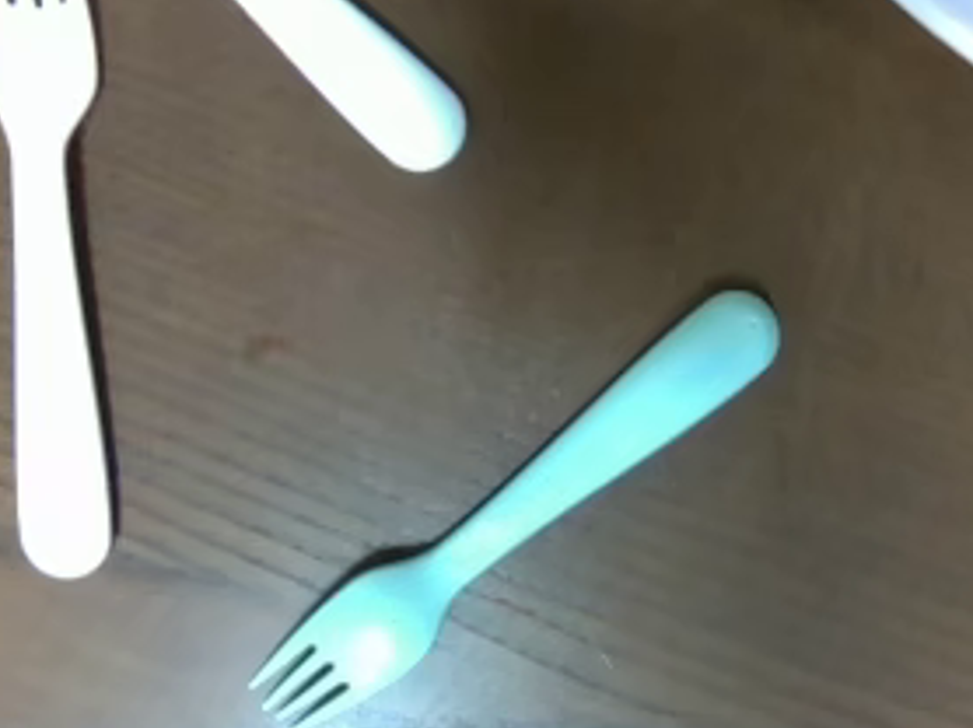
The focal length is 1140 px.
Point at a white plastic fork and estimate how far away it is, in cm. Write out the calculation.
Location: (358, 642)
Edges: (271, 711), (771, 311)
Apparent size = √((771 − 271)² + (711 − 311)²) = 640 px
True size ≈ 16.0 cm
Depth = focal length × true size / apparent size = 1140 × 16.0 / 640 = 28.5 cm
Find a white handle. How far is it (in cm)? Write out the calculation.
Location: (715, 351)
Edges: (438, 573), (769, 309)
Apparent size = √((769 − 438)² + (573 − 309)²) = 423 px
True size ≈ 10.5 cm
Depth = focal length × true size / apparent size = 1140 × 10.5 / 423 = 28.3 cm
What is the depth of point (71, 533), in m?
0.282
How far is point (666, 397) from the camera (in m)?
0.281
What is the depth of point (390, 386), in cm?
28.3
